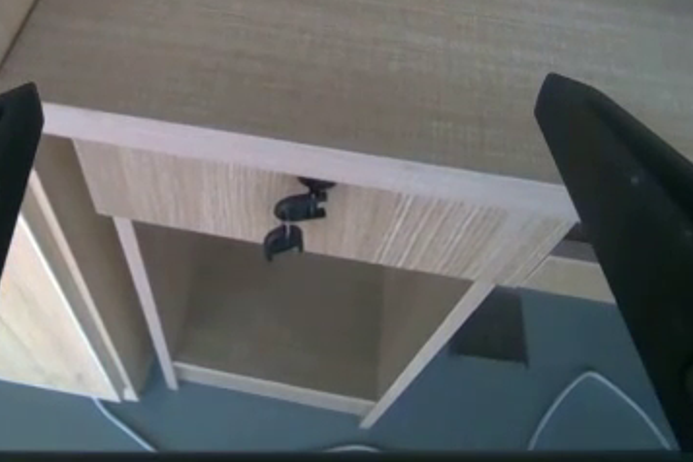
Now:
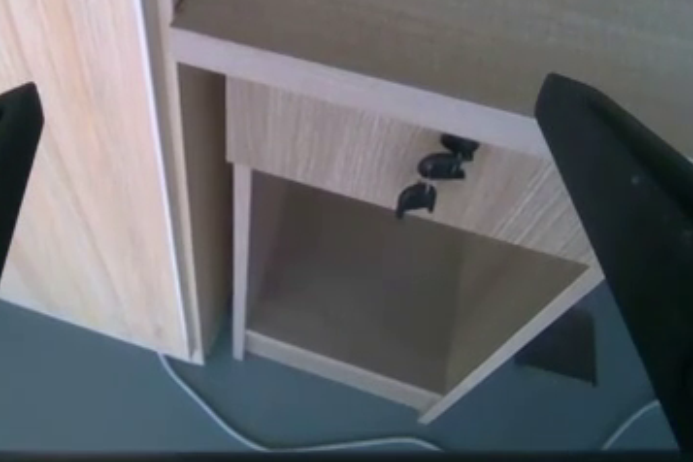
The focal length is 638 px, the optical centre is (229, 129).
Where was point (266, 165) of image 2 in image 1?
[139, 216]
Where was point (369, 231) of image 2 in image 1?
hidden
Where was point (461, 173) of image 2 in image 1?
[321, 212]
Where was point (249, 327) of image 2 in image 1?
[176, 359]
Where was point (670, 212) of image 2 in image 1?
on the gripper
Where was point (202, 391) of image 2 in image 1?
[139, 428]
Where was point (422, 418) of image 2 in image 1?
[362, 423]
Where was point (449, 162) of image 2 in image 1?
[305, 203]
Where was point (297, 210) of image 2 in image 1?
hidden
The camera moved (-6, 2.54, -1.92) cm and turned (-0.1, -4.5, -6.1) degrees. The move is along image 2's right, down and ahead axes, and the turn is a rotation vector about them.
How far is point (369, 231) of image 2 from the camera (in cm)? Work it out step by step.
In image 1: hidden, so can't triangulate
Depth by eye ~ 88.8 cm
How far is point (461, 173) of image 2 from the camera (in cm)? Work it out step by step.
In image 1: (321, 212)
Lens distortion: small
With the camera's turn undone = (321, 212) rotated by (0.1, 4.5, 6.1) degrees = (363, 224)
Shift in x = 363 - 461 = -98 px
Pixels from centre = 363 - 229 = 134 px
Depth = (focal length * move right - pixels from centre * move ahead) / shift = (638 * (-6) - 134 * (-1.92)) / (-98) = (-3828 - (-257.28)) / (-98) = -3570.72 / (-98) = 36.4 cm
